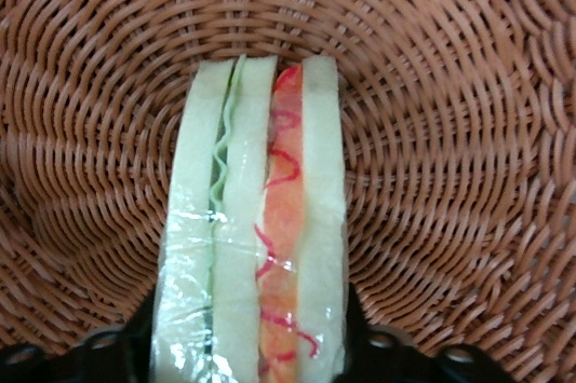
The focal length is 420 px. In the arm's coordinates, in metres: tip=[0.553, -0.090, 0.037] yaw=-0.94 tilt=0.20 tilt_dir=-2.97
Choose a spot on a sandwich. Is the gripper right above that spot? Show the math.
Sandwich: pixel (252, 258)
Going straight down, the gripper lands at: (266, 264)
Offset right in the image ≈ 0.005 m, after correcting for the viewing angle (in raw pixels, the point is left of the landing spot)
Offset up in the image ≈ 0.044 m
Image right, in the arm's axes = (cos(yaw), sin(yaw)) = (cos(-0.94), sin(-0.94)) = (0.590, -0.808)
Image up, in the arm's axes = (-sin(yaw), cos(yaw)) = (0.808, 0.590)
Move = offset right * image right + offset up * image up = 0.005 * (0.590, -0.808) + 0.044 * (0.808, 0.590) = (0.039, 0.022) m
Goal = tip + move = (0.553, -0.090) + (0.039, 0.022) = (0.592, -0.068) m
Distance to move = sqrt(0.039^2 + 0.022^2) = 0.045 m
Lined up (within 0.02 m)? 0.045 >= 0.02, so no
